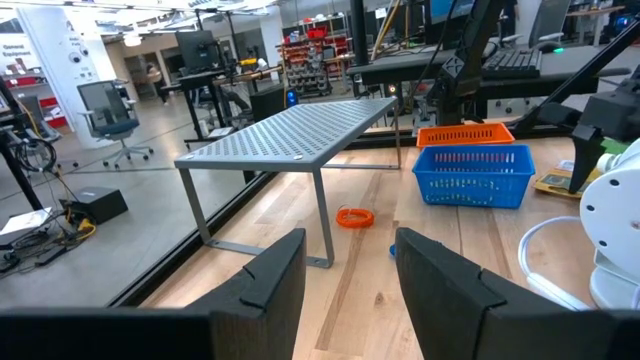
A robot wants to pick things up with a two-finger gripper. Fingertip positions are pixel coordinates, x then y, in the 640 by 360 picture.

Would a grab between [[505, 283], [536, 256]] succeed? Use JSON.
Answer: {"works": false, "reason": "finger_hits_object"}

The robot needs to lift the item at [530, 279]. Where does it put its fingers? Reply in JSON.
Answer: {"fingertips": [[519, 309], [551, 304]]}

